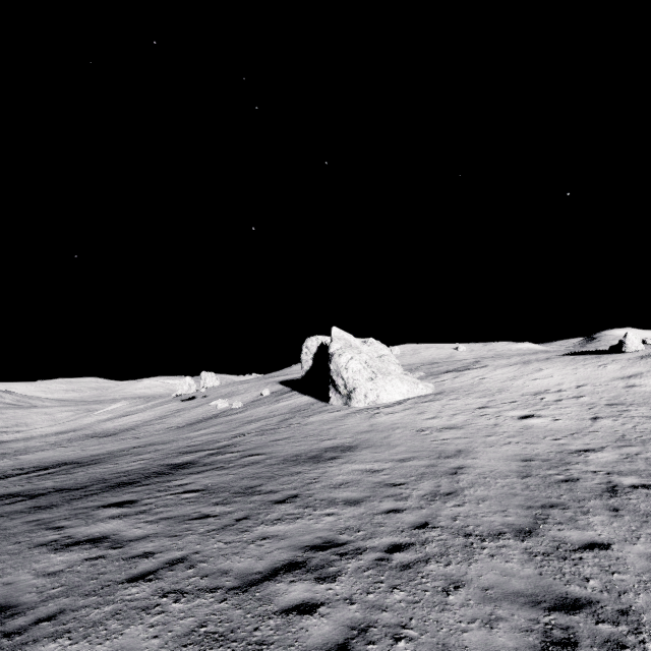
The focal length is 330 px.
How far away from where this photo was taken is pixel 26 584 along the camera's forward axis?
20.3 feet

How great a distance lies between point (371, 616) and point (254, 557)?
2.84 metres

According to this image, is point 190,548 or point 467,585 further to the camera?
point 190,548

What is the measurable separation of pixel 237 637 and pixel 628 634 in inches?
201

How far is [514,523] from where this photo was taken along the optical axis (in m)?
7.45

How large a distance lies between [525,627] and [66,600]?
7.16 meters

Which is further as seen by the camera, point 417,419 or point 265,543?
point 417,419

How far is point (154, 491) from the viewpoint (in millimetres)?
11844

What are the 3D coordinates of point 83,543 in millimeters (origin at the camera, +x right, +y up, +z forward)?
(-5845, -5279, 7875)

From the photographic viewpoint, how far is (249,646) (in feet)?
13.9

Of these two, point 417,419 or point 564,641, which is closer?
point 564,641

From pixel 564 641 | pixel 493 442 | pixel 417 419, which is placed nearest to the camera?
pixel 564 641

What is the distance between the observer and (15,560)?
725 cm

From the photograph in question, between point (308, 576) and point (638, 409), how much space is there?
20.6 m

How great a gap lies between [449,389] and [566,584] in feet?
76.0

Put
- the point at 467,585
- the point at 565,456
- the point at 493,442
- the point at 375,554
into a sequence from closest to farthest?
the point at 467,585
the point at 375,554
the point at 565,456
the point at 493,442

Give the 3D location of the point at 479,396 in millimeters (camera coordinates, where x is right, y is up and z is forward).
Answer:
(11340, -5202, 23953)

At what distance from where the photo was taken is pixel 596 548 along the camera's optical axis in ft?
20.6

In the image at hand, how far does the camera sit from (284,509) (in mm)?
8969

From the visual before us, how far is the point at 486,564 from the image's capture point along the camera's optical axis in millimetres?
5887

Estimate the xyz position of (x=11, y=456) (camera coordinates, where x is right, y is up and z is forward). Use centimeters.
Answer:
(-3633, -1513, 3769)

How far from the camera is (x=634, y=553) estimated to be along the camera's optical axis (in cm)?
606

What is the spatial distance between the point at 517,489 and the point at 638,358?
26.5 meters
